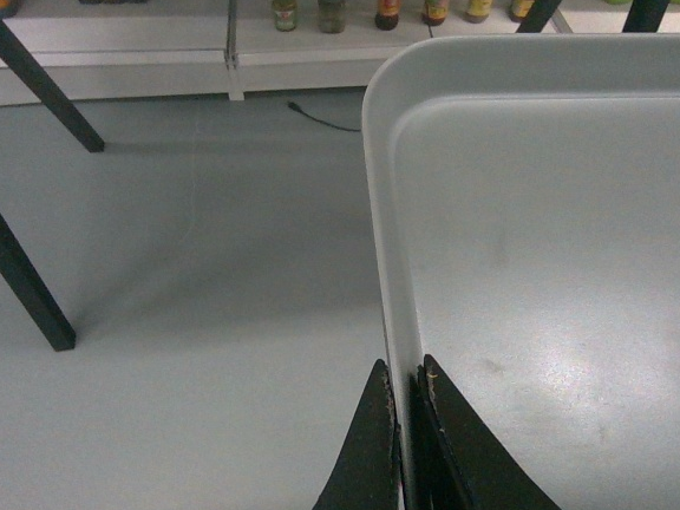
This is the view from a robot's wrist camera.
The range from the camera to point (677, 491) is 9.2 centimeters.
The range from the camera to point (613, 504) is 9.2 centimeters.
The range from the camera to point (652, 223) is 12.3 centimeters.
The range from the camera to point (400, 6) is 136.8 centimeters.
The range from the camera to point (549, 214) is 12.6 centimeters.
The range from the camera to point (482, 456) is 6.9 centimeters.
